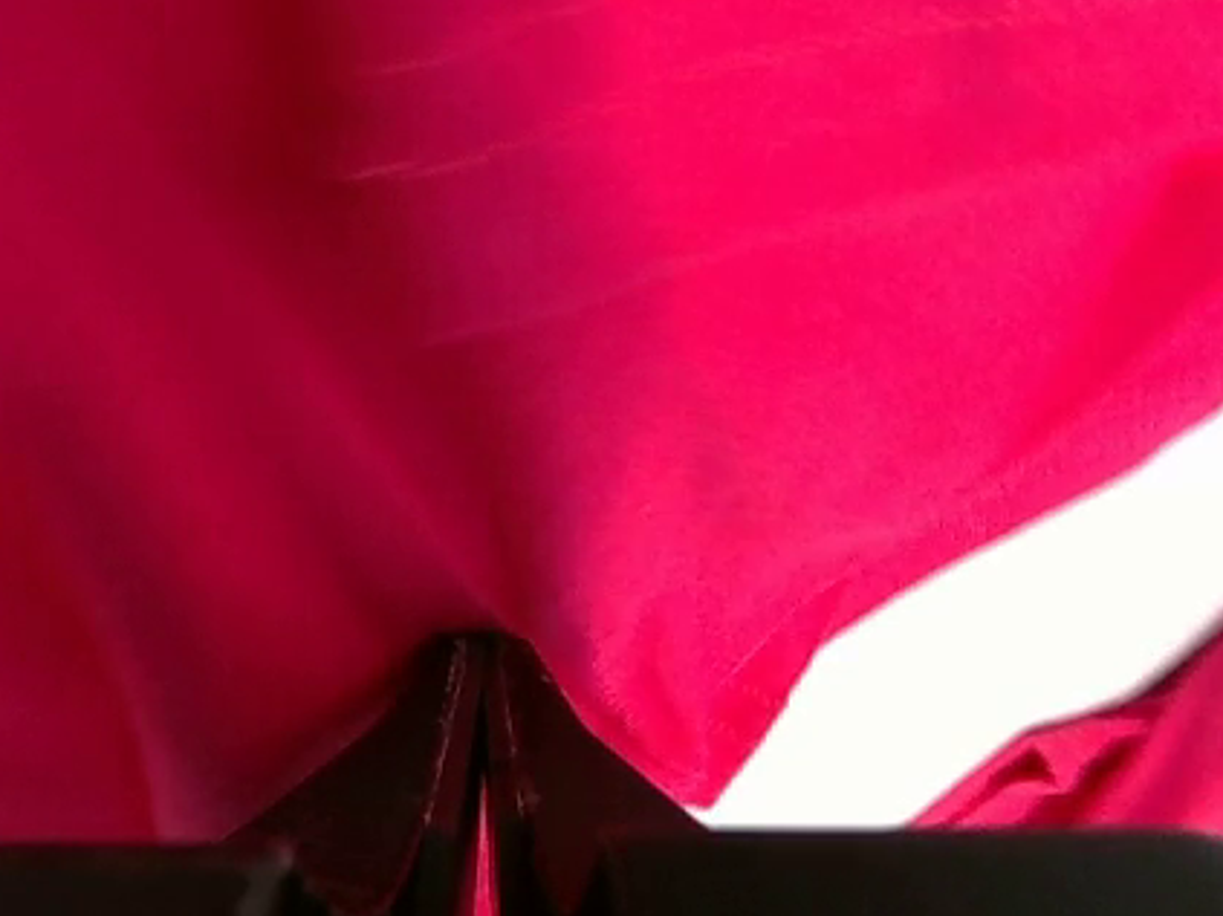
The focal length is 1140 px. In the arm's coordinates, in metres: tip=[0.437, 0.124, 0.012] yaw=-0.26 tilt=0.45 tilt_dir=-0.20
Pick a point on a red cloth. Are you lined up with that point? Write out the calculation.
Red cloth: at (432, 241)
Spot straight below the gripper: (436, 579)
Offset right in the picture ~ 0.007 m
Offset up in the picture ~ 0.046 m
Picture right, in the arm's axes = (cos(yaw), sin(yaw)) = (cos(-0.26), sin(-0.26)) = (0.966, -0.257)
Picture up, in the arm's axes = (-sin(yaw), cos(yaw)) = (0.257, 0.966)
Move = offset right * picture right + offset up * picture up = 0.007 * (0.966, -0.257) + 0.046 * (0.257, 0.966) = (0.019, 0.043) m
Goal = tip + move = (0.437, 0.124) + (0.019, 0.043) = (0.456, 0.167) m
Length of the move = sqrt(0.019**2 + 0.043**2) = 0.047 m
Lined up (within 0.02 m)? 0.047 >= 0.02, so no
